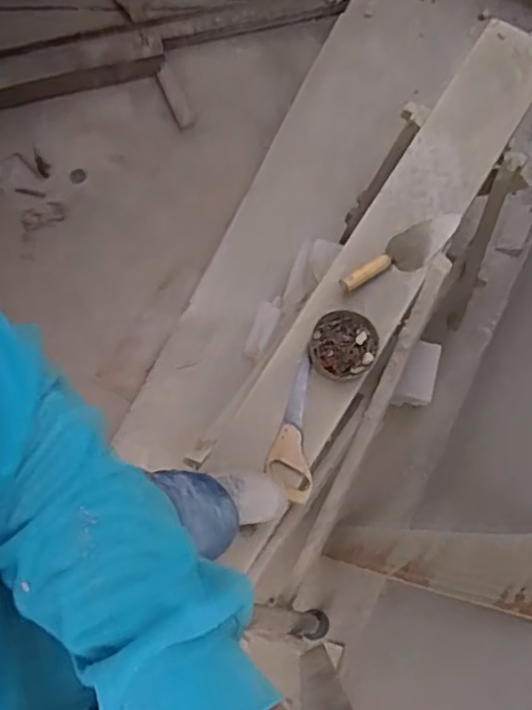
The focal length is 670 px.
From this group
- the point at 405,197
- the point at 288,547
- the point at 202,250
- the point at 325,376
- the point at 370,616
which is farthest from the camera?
the point at 202,250

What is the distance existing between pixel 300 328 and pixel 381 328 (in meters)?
0.17

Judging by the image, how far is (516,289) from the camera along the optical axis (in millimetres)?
2241

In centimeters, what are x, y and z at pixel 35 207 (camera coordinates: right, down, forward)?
(-89.6, -57.6, 272.7)

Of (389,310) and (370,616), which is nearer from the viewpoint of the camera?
(389,310)

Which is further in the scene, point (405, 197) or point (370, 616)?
point (370, 616)

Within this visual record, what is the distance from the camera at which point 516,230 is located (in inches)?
90.09

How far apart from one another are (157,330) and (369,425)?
1.31 metres

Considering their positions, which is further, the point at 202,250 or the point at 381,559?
the point at 202,250

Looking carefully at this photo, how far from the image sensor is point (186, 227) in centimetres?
261.4

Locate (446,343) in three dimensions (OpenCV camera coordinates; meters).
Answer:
(0.647, -0.041, 2.355)

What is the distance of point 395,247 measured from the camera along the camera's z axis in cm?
143.3

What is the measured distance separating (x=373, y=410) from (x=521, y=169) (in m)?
0.65

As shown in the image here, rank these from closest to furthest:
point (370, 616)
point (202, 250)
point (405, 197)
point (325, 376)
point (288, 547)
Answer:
1. point (325, 376)
2. point (405, 197)
3. point (288, 547)
4. point (370, 616)
5. point (202, 250)

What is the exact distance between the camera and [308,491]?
128.1 cm

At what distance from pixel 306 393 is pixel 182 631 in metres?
1.08

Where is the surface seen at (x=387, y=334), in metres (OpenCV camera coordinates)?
(0.258, -0.043, 1.393)

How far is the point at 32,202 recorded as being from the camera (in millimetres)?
2738

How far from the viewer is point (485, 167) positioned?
59.37 inches

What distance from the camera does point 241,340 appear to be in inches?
87.83

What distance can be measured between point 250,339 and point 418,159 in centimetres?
93.2

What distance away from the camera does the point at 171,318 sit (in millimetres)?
2627

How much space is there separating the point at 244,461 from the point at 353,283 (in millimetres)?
417
